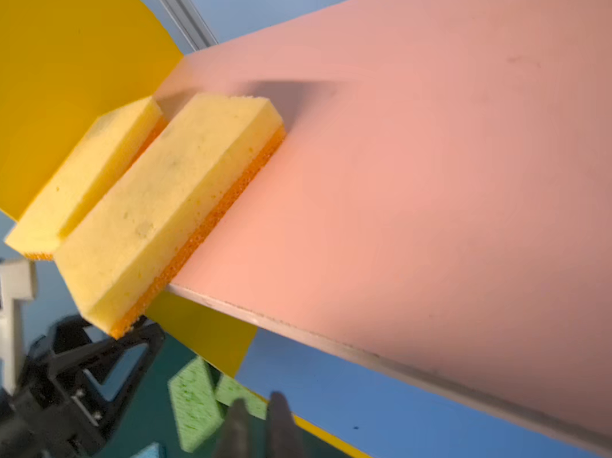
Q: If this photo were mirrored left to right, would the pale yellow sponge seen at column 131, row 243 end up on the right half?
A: Yes
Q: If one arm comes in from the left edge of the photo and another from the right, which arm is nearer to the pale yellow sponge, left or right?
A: Left
